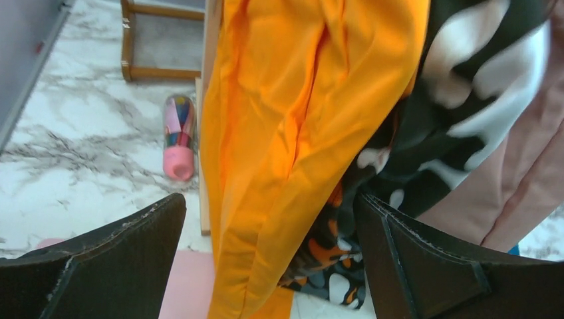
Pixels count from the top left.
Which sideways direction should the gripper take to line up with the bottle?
left
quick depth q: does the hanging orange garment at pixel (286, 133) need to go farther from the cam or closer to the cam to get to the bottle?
farther
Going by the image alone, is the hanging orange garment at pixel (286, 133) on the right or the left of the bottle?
right
